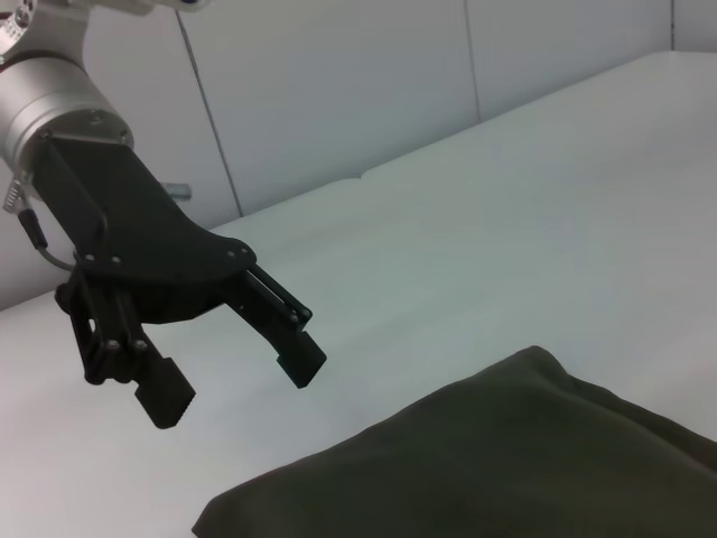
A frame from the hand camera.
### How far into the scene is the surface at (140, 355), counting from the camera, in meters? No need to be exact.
Maybe 0.29 meters.

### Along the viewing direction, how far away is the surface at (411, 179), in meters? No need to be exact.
It's roughly 0.85 meters from the lens.

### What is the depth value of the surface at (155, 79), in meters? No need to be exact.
About 0.78 meters.

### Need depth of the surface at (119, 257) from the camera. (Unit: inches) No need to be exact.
Roughly 12 inches from the viewpoint.

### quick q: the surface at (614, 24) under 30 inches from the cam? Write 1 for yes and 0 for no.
0

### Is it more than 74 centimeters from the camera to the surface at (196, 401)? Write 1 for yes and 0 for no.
0

